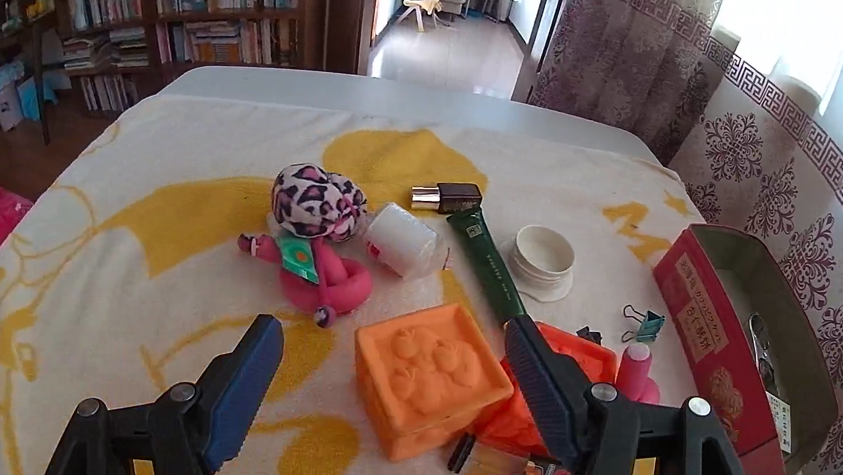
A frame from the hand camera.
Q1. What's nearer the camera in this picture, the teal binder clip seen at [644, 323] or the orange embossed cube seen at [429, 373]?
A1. orange embossed cube

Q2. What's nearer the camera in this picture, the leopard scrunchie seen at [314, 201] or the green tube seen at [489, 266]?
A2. leopard scrunchie

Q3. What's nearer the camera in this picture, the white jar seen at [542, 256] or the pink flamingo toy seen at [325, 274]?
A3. pink flamingo toy

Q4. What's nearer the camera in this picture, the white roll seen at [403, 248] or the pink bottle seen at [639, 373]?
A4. pink bottle

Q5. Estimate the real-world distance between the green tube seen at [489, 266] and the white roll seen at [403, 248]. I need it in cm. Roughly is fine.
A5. 6

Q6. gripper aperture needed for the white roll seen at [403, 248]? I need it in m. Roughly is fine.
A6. 0.04

